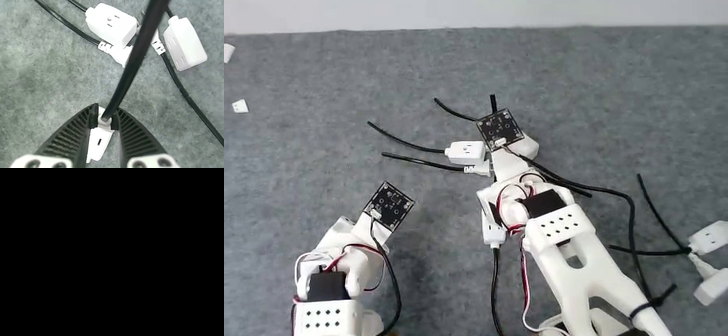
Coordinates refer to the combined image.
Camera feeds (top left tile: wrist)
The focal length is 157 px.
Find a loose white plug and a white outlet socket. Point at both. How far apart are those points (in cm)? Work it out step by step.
Loose white plug: pixel (117, 52), depth ≈ 17.3 cm
White outlet socket: pixel (110, 23), depth ≈ 16.2 cm
Difference across the image ≈ 2.9 cm
Depth difference = 17.3 − 16.2 = 1.1 cm
Straight-line distance = √(difference across the image² + depth difference²) = √(2.9² + 1.1²) = 3.1 cm
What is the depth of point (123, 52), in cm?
17.1
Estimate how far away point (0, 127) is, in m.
0.173
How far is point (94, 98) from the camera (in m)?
0.180
